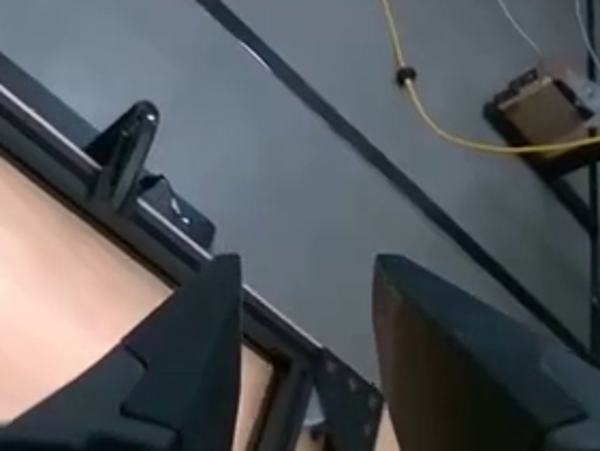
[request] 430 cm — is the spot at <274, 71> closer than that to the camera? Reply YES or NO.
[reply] YES
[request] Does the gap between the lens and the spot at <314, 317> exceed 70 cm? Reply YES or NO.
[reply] YES
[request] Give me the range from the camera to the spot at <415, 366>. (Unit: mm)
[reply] 88 mm
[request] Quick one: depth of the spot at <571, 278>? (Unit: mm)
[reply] 2696 mm
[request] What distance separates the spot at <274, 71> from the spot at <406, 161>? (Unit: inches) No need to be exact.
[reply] 21 in
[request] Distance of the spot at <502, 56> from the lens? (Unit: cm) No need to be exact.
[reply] 295 cm
